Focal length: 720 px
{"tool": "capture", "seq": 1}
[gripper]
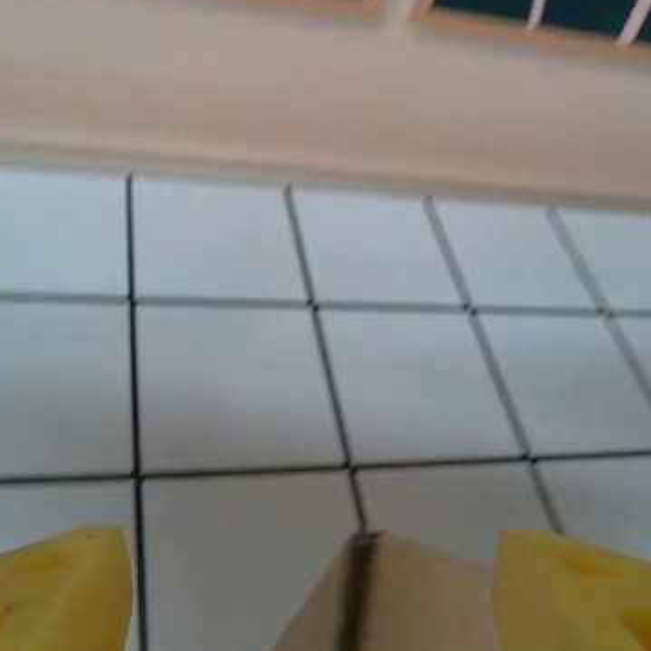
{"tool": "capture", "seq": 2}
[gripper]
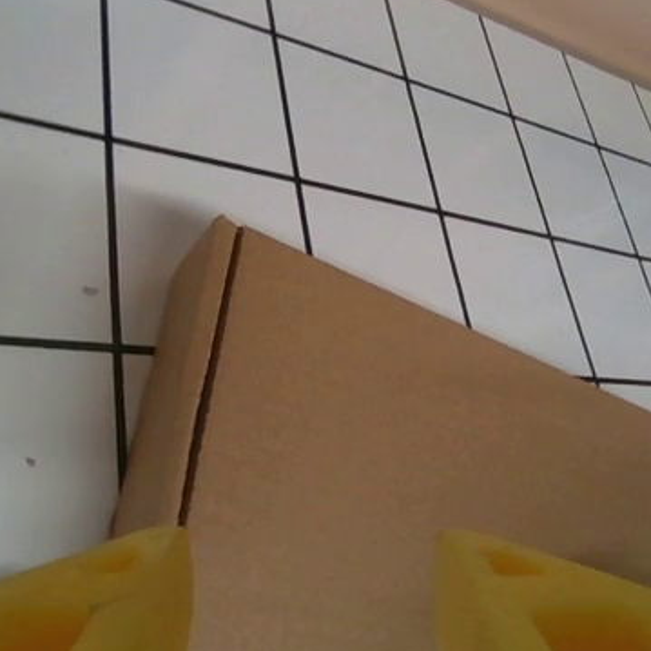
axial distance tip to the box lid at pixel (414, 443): 15 cm
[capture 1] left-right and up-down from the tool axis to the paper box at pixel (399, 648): right: 2 cm and down: 5 cm
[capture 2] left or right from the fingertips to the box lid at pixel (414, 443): right
